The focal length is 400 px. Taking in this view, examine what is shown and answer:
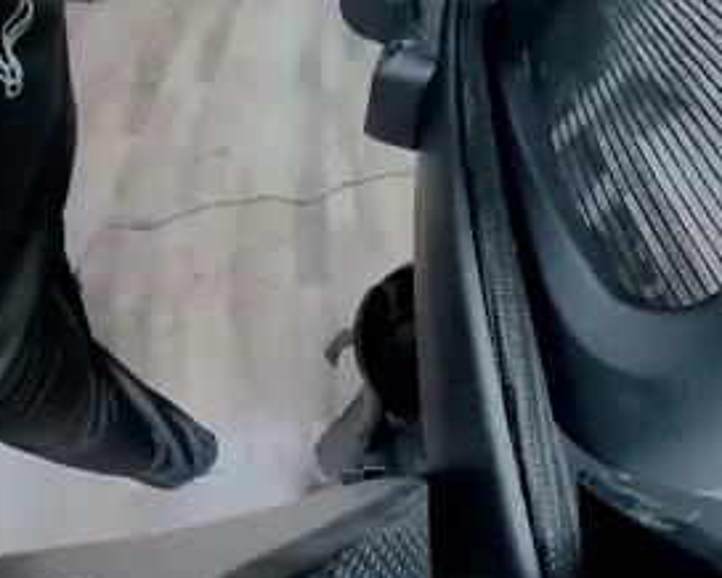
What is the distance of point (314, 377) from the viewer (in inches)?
41.89

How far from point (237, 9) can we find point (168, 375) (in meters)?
1.573

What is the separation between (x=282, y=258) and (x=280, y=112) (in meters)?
0.598

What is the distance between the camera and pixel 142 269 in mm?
1078

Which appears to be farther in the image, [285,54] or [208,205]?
[285,54]

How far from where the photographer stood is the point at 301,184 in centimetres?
132.0

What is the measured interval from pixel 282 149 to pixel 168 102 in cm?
43.8

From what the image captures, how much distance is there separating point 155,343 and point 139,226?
33.6 centimetres

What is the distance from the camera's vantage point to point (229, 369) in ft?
3.350

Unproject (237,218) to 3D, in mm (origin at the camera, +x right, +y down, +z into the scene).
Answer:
(-363, -199, 1213)

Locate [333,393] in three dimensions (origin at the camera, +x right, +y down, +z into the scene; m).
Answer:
(-0.078, 0.267, 1.055)

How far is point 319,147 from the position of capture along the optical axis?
4.630 ft

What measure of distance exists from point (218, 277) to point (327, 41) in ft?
4.051

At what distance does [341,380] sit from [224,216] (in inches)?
22.65

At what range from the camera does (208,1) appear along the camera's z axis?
1.638 meters

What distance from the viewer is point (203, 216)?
46.86 inches

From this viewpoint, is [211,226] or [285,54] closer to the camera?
[211,226]

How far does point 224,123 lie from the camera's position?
1356mm

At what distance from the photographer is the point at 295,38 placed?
166.0cm

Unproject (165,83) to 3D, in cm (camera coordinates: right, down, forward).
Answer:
(-73.0, -69.9, 137.5)

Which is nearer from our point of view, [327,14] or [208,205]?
[208,205]
